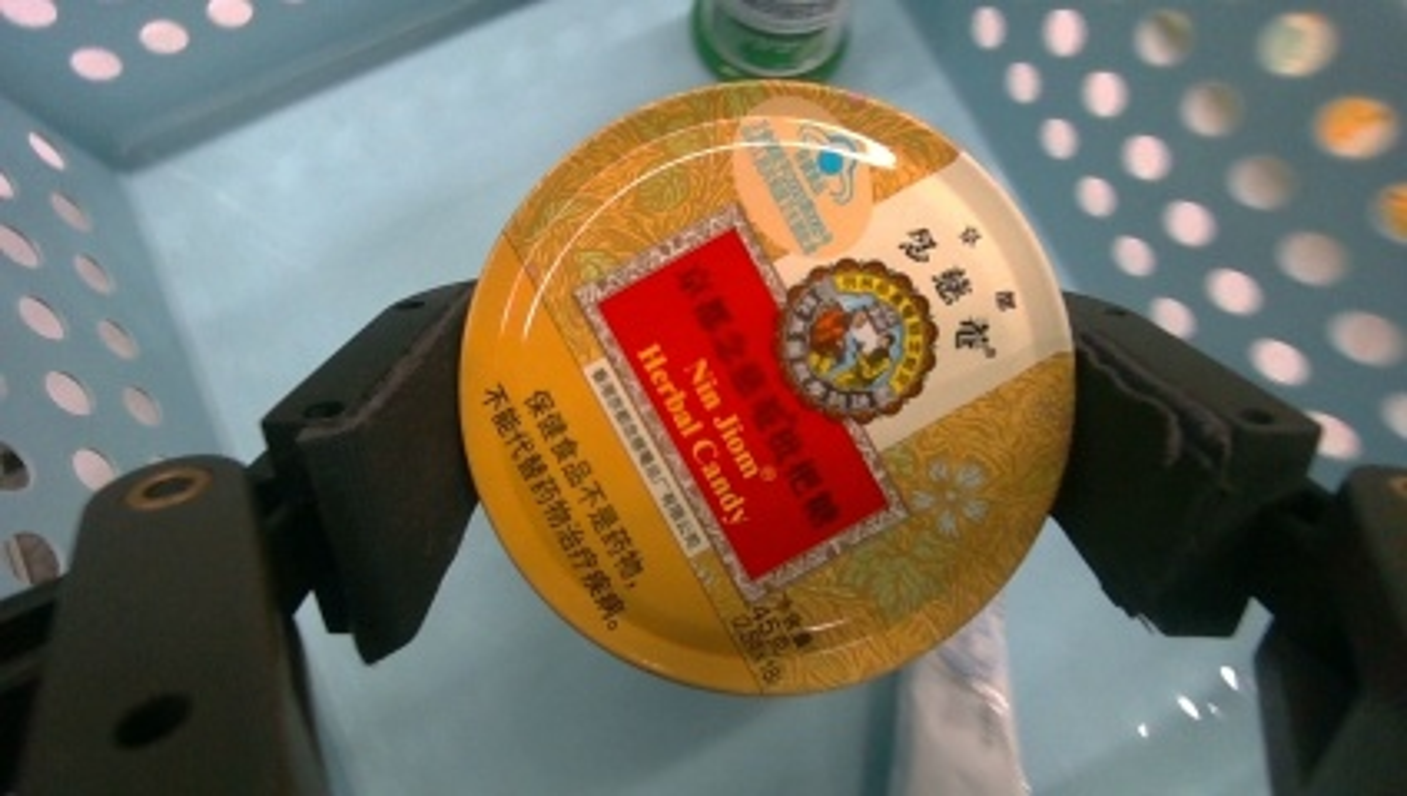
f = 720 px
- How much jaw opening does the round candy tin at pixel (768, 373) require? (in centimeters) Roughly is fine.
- I'd put it at 6 centimeters.
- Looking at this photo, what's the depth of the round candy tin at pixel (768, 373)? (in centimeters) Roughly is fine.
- Around 7 centimeters.
